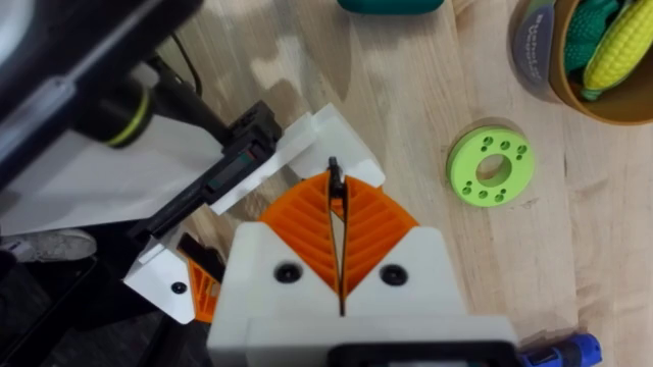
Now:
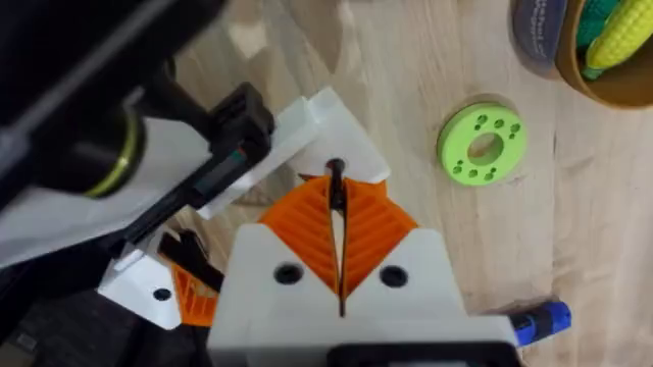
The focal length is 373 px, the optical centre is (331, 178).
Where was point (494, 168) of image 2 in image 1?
[504, 189]
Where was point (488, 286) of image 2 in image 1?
[508, 315]
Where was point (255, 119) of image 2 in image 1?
[262, 126]
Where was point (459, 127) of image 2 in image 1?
[466, 149]
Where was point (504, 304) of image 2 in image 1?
[528, 335]
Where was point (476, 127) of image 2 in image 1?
[483, 149]
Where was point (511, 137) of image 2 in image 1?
[518, 158]
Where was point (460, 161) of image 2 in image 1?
[469, 182]
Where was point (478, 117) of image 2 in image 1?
[483, 139]
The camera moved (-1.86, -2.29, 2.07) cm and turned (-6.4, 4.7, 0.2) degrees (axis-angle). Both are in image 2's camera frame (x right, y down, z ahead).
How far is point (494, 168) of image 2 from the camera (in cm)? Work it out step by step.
Match in image 1: (504, 189)
Lens distortion: small
Corrected for the turn = (504, 189) rotated by (6.4, -4.7, -0.2) degrees = (468, 147)
Shift in x = 468 − 494 = -26 px
Pixels from centre = 468 − 331 = 137 px
Depth = (focal length × move right − pixels from centre × move ahead) / shift = (373 × (-1.86) − 137 × 2.07) / (-26) = (-693.78 − 283.59) / (-26) = -977.37 / (-26) = 37.6 cm
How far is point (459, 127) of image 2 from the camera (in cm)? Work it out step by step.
Match in image 1: (466, 149)
Lens distortion: small
Corrected for the turn = (466, 149) rotated by (6.4, -4.7, -0.2) degrees = (434, 107)
Shift in x = 434 − 459 = -25 px
Pixels from centre = 434 − 331 = 103 px
Depth = (focal length × move right − pixels from centre × move ahead) / shift = (373 × (-1.86) − 103 × 2.07) / (-25) = (-693.78 − 213.21) / (-25) = -906.99 / (-25) = 36.3 cm
